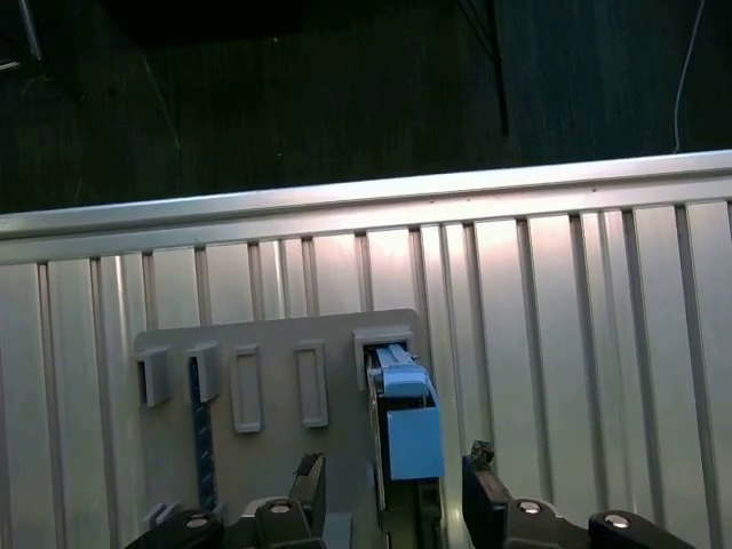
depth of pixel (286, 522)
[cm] roughly 10 centimetres
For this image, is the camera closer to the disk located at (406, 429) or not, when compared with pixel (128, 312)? yep
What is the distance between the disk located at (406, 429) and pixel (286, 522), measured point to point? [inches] roughly 3 inches
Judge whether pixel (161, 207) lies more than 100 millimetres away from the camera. yep
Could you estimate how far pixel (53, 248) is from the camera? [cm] roughly 33 centimetres
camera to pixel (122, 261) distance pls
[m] roughly 0.33 metres
